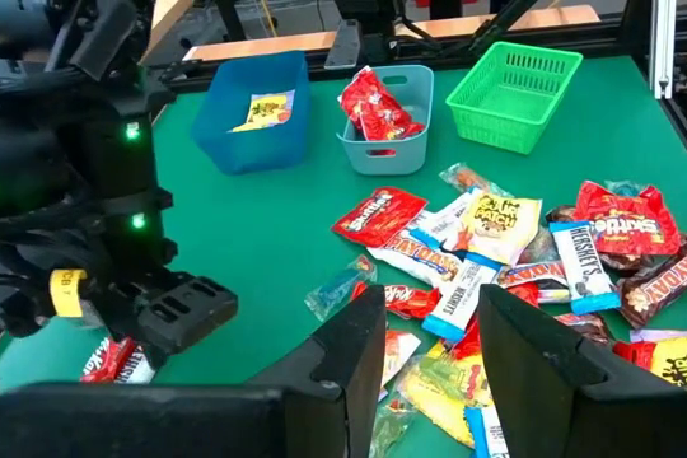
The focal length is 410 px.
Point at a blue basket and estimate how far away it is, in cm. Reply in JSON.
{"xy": [266, 148], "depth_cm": 49.7}
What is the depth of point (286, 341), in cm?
36.7
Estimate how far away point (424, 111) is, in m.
0.54
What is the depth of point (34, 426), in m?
0.04
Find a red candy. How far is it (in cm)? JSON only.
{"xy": [634, 223], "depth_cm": 35.3}
